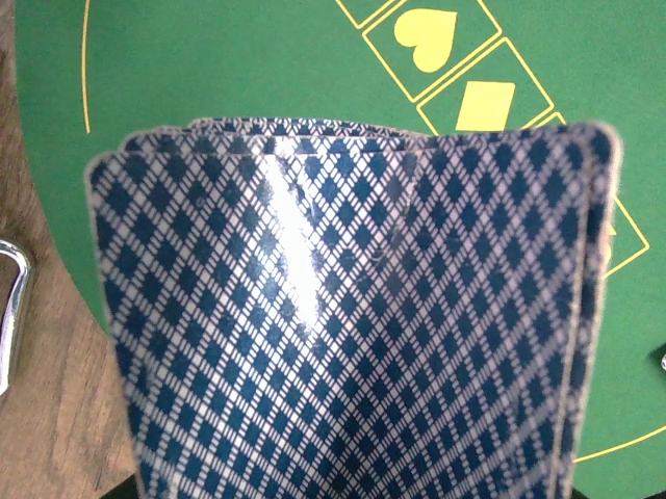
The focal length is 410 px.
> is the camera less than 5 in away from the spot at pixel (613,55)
Nope.
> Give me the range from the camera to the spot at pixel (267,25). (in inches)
8.1 in.
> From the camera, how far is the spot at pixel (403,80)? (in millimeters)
206 mm.
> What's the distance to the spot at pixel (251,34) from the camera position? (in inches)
8.1 in.
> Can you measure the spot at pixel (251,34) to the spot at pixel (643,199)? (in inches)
8.7 in.
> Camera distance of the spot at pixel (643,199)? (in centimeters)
21.0 cm.
